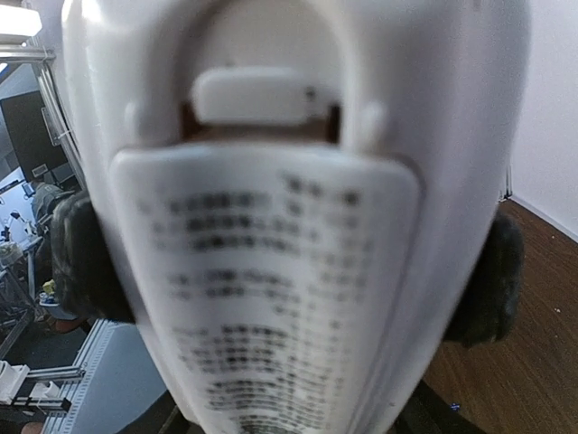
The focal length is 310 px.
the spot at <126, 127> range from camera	36 mm
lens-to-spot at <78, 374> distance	589 mm
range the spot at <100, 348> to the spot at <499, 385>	914 mm
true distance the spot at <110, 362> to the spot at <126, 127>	830 mm
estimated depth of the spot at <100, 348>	682 mm
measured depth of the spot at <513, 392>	297 mm
